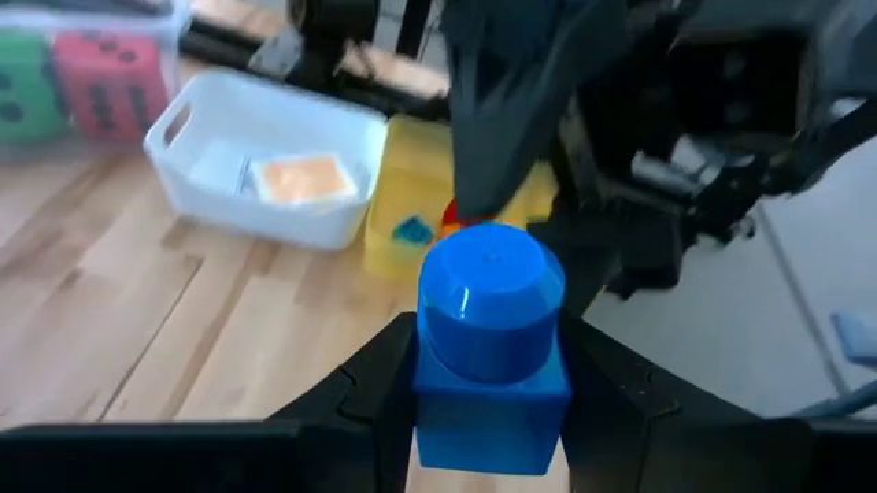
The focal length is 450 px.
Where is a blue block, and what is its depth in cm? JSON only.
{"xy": [491, 382], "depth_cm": 8.1}
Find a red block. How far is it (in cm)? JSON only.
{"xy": [107, 63], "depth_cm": 37.0}
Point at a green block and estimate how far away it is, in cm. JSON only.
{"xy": [34, 121], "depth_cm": 38.6}
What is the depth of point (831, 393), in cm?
180.9
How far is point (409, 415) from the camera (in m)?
0.09
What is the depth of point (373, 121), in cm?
46.9
